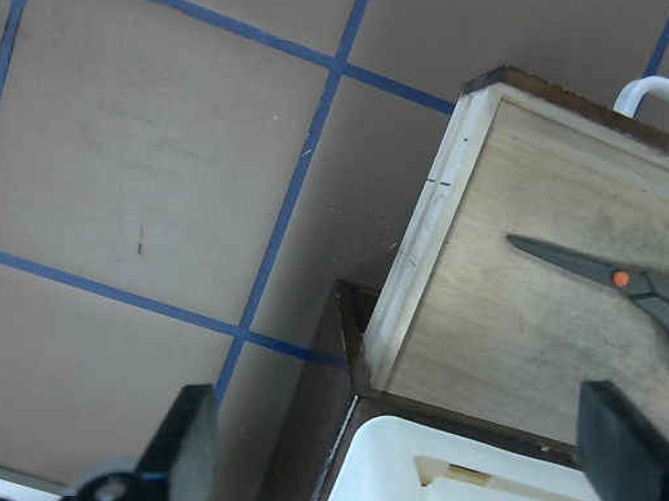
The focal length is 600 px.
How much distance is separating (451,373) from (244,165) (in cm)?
23.1

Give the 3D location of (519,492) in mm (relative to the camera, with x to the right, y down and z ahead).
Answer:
(89, 116, 287)

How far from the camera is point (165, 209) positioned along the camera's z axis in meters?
0.49

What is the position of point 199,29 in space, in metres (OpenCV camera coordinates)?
(-0.103, -0.170, 0.463)

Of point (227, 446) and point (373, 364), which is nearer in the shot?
point (373, 364)

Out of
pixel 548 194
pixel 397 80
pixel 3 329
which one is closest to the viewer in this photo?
pixel 548 194

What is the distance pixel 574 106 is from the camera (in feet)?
1.00

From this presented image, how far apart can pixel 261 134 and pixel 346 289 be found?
0.14 metres

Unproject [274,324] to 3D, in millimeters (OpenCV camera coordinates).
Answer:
(-51, 64, 521)

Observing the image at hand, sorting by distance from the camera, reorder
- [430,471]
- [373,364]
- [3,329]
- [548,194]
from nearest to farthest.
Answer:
[430,471] < [373,364] < [548,194] < [3,329]

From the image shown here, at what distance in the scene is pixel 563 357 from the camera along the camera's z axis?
1.308 feet

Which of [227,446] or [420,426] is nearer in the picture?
[420,426]

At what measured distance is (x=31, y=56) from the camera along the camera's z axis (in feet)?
1.52

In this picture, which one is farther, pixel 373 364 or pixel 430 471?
pixel 373 364

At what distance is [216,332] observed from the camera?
52.0 centimetres

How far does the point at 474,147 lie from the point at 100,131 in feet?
1.00

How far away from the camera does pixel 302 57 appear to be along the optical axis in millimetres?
471

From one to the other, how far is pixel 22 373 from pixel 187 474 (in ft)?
1.54

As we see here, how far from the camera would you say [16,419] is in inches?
20.91

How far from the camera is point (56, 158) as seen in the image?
1.581ft

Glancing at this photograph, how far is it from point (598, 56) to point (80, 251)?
449mm

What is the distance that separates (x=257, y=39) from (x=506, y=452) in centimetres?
34.4

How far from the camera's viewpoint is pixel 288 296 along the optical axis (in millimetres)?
515
